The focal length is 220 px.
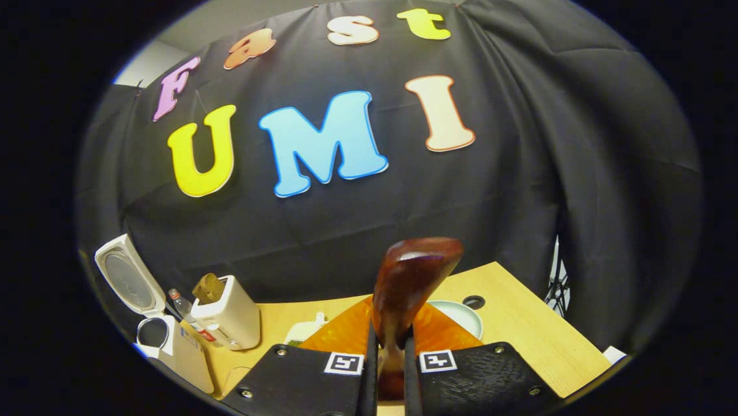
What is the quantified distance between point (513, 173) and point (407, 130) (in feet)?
1.233

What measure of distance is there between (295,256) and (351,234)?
0.629 ft

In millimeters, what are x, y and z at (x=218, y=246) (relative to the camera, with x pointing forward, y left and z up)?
(573, 510, -144)

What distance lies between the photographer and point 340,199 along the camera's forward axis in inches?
23.11

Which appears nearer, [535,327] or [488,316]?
[535,327]

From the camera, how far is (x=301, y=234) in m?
0.593

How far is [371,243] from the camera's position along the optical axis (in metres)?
0.607

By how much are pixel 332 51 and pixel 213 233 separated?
79.0 cm

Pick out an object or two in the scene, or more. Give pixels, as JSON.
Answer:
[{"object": "wooden spoon", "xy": [413, 283]}]

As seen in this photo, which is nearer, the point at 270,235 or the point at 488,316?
the point at 488,316

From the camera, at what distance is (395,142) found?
576mm

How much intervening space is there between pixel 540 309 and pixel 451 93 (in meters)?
0.726

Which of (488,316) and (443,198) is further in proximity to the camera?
(443,198)

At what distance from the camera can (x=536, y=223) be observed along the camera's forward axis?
0.533 metres

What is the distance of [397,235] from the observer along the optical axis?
605 mm

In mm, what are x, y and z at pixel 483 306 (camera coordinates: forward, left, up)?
(366, -243, -247)

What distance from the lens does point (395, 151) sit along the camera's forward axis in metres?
0.579

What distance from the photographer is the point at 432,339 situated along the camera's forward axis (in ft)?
0.265
